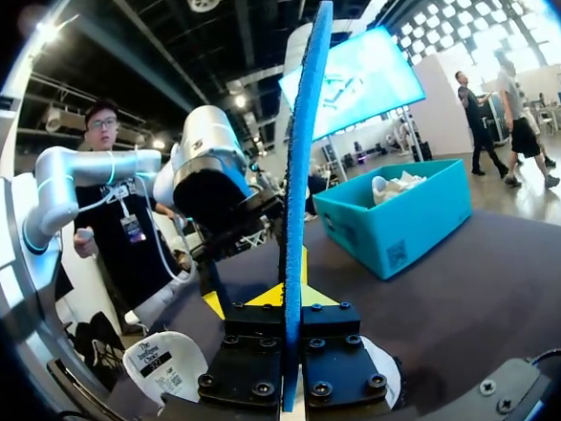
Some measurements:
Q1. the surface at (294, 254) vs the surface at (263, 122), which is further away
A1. The surface at (263, 122)

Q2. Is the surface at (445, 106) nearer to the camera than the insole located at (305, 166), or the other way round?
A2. The insole located at (305, 166)

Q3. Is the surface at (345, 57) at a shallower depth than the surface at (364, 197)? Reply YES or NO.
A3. NO

